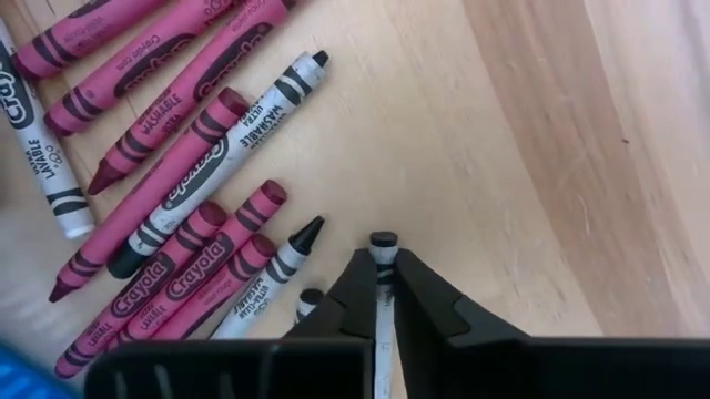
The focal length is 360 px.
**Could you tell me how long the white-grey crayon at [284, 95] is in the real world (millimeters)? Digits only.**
80

